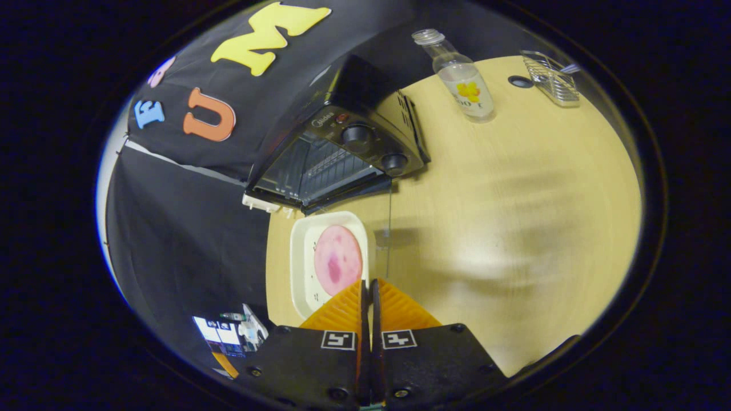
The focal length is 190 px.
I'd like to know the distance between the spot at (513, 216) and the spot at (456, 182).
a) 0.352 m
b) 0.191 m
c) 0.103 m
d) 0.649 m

c)

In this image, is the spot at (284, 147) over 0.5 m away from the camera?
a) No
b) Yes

a)

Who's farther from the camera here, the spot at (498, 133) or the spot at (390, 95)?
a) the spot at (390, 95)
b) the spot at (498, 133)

a)

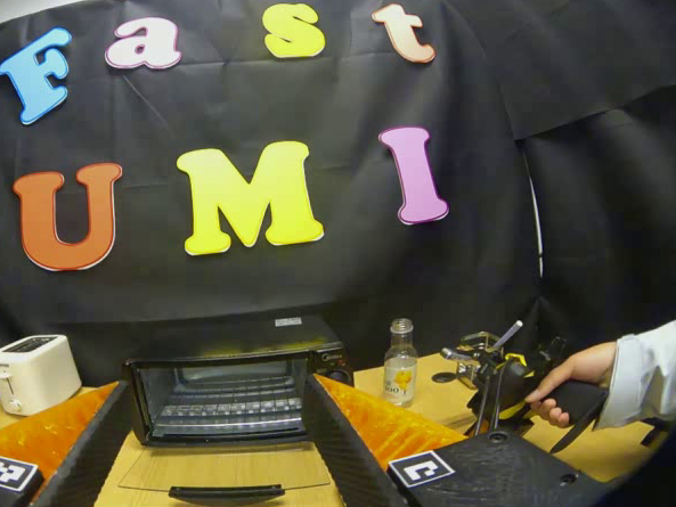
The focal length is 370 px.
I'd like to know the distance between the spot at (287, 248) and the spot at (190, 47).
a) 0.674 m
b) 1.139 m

a)

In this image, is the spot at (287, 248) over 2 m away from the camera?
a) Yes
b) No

b)

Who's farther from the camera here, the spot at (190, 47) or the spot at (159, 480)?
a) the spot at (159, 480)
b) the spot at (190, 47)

b)

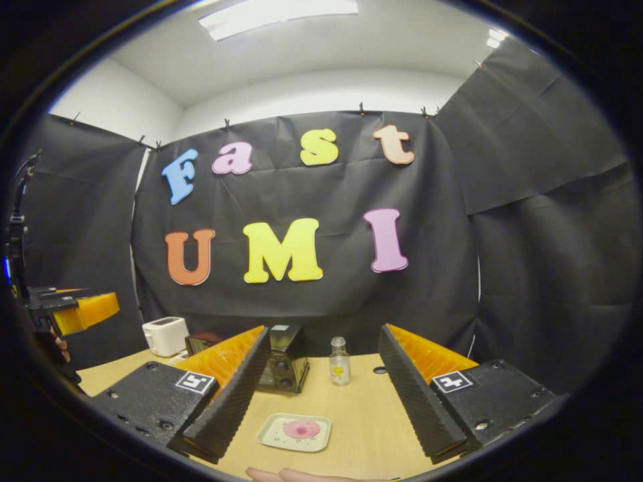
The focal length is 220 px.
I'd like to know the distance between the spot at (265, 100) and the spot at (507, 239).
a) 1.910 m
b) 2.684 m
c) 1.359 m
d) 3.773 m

a)

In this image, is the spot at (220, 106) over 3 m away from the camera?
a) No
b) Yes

a)

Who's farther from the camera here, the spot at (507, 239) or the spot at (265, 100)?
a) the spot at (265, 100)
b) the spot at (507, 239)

a)

